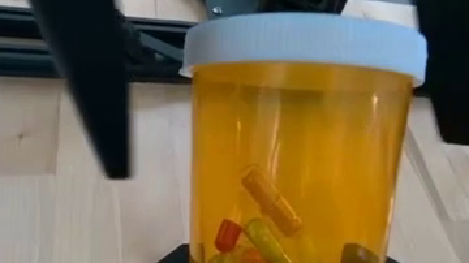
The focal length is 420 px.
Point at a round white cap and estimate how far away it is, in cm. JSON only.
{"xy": [317, 38], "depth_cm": 6.2}
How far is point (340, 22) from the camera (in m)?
0.061
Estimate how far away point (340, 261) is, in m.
0.073
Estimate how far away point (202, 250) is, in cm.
8.0
